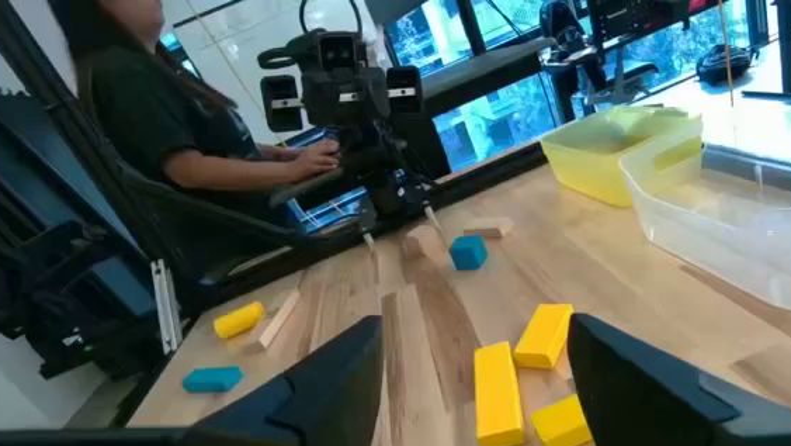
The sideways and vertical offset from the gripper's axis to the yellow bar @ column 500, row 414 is 3 centimetres right and 15 centimetres down.
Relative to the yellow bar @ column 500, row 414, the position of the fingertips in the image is higher.
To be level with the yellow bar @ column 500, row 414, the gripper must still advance 15 centimetres.
